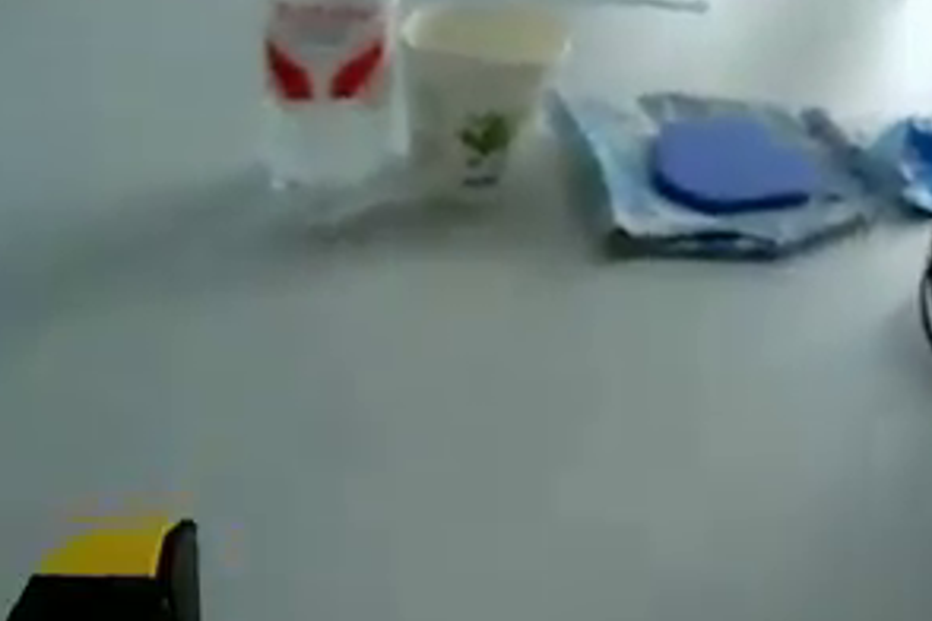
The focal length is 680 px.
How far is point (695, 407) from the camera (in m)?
0.252
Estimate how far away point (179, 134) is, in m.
0.313
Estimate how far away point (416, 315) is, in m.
0.258
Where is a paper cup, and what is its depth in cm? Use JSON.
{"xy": [467, 99], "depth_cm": 26.8}
